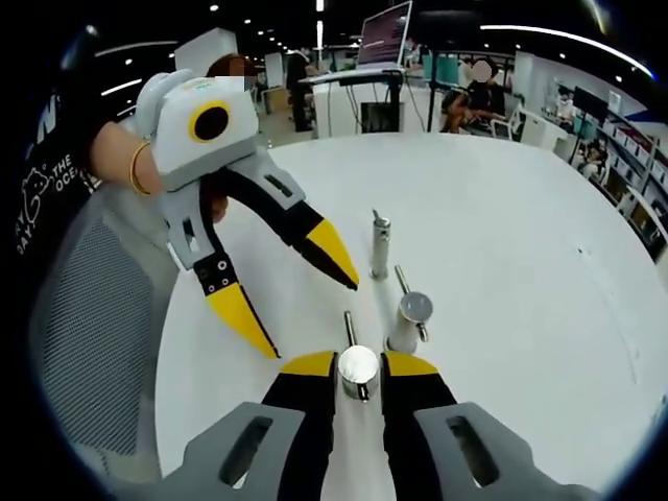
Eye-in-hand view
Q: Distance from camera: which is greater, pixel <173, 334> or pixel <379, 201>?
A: Pixel <379, 201>.
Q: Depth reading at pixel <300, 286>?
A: 207 mm.
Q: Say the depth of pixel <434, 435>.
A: 41 mm.
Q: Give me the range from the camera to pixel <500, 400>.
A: 116 mm.
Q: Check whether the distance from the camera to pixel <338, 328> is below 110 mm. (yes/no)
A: No.
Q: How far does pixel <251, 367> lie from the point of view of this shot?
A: 152 mm.
